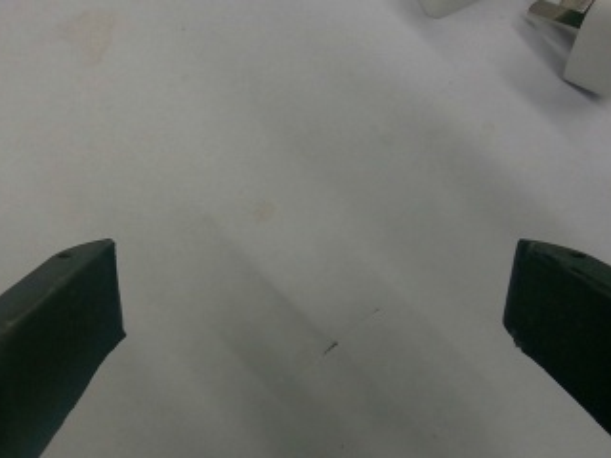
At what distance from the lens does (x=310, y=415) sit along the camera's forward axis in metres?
0.132

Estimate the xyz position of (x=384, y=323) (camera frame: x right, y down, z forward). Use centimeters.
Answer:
(2.5, 3.1, 13.7)

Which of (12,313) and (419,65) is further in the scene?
(419,65)

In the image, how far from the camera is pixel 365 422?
5.25 inches

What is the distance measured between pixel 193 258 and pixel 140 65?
7.0 centimetres

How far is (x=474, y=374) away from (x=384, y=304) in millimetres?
36

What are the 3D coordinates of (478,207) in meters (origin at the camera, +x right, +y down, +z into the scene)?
(0.057, -0.007, 0.143)

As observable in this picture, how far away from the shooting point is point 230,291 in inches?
5.29

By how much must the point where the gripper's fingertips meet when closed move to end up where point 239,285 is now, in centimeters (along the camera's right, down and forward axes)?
(-2.1, 1.0, 2.2)

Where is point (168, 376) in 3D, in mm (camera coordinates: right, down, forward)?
(-44, 48, 130)

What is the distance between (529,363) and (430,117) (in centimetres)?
8.7

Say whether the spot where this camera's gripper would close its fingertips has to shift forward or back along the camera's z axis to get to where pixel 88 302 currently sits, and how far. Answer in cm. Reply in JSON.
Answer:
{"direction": "back", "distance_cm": 3.7}

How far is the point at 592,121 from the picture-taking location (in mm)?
148

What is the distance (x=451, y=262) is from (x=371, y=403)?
0.053 metres

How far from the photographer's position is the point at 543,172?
0.477 ft

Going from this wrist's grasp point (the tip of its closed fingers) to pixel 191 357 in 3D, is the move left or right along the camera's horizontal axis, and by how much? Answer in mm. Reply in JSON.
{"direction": "left", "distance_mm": 36}

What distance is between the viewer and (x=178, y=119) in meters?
0.139

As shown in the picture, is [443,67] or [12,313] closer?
[12,313]

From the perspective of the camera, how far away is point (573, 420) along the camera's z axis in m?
0.138

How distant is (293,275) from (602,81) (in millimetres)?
118

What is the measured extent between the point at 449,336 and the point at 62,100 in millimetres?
153

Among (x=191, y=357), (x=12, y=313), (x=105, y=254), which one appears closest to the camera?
(x=12, y=313)

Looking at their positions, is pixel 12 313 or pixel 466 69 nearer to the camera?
pixel 12 313

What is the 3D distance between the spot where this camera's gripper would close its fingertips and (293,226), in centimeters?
2.7

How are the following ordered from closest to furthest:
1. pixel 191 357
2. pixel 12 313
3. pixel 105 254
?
pixel 12 313 < pixel 105 254 < pixel 191 357

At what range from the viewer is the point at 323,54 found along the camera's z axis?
0.144 meters

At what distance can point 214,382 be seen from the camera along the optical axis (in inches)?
5.16
